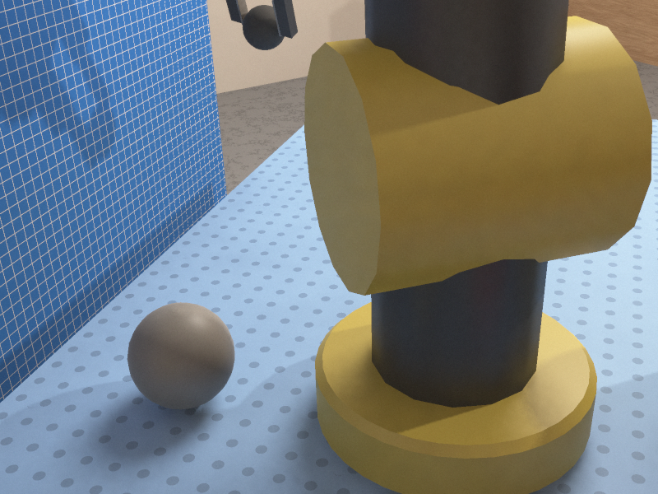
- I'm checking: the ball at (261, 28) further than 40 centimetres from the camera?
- yes
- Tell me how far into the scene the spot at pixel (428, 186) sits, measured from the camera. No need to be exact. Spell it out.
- thirty centimetres
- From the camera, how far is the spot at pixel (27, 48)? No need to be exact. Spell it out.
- sixty-five centimetres
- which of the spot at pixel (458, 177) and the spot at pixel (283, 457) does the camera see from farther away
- the spot at pixel (283, 457)
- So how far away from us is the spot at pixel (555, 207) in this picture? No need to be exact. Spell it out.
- thirty-two centimetres
